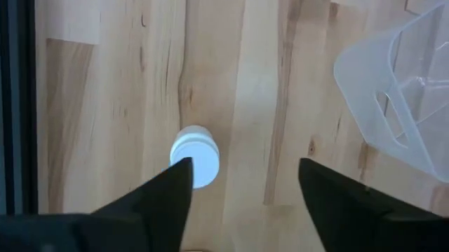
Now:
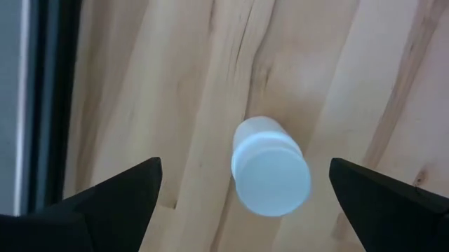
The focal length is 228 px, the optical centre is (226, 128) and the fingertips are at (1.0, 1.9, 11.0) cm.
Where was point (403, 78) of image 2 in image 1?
[282, 83]
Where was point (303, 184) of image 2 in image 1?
[215, 166]
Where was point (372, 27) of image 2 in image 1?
[253, 52]
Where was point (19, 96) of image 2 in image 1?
out of view
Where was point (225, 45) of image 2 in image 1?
[155, 78]
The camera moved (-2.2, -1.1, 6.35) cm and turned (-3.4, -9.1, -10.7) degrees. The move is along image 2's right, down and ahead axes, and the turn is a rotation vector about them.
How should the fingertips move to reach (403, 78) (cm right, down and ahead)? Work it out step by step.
Match in image 1: (282, 83)
Lens distortion: small
Corrected for the turn = (282, 83) rotated by (3.4, 9.1, 10.7) degrees = (333, 81)
Shift in x = 333 − 403 = -70 px
Pixels from centre = 333 − 226 = 107 px
Depth = (focal length × move right − pixels from centre × move ahead) ÷ shift = (228 × (-2.2) − 107 × 6.35) ÷ (-70) = (-501.6 − 679.45) ÷ (-70) = -1181.05 ÷ (-70) = 16.9 cm
Right of the camera ≈ 13.3 cm
Down from the camera ≈ -3.8 cm
Offset = (right, down, depth) − fingertips = (13.3, -3.8, 16.9) − (1.0, 1.9, 11.0) = (12.3, -5.7, 5.9) cm
Between the fingers? no
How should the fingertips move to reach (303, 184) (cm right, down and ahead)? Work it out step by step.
Match in image 1: (215, 166)
Lens distortion: small
Corrected for the turn = (215, 166) rotated by (3.4, 9.1, 10.7) degrees = (245, 153)
Shift in x = 245 − 303 = -58 px
Pixels from centre = 245 − 226 = 19 px
Depth = (focal length × move right − pixels from centre × move ahead) ÷ shift = (228 × (-2.2) − 19 × 6.35) ÷ (-58) = (-501.6 − 120.65) ÷ (-58) = -622.25 ÷ (-58) = 10.7 cm
Right of the camera = (x − centre x) × depth ÷ focal length = (303 − 226) × 10.7 ÷ 228 = 3.6 cm
Down from the camera = (y − centre y) × depth ÷ focal length = (184 − 128) × 10.7 ÷ 228 = 2.6 cm
Offset = (right, down, depth) − fingertips = (3.6, 2.6, 10.7) − (1.0, 1.9, 11.0) = (2.6, 0.7, -0.3) cm
Between the fingers? maybe
